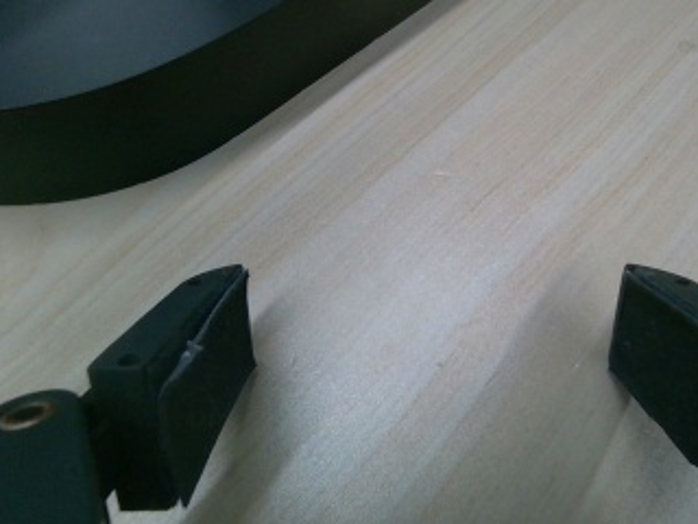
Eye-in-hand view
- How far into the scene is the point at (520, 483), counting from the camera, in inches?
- approximately 4 in
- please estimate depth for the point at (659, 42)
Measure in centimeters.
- approximately 15 cm
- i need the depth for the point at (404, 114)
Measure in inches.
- approximately 5 in
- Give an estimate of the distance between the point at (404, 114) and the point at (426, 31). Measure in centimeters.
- approximately 4 cm
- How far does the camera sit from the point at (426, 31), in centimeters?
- approximately 16 cm
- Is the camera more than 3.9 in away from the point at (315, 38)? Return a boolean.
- true
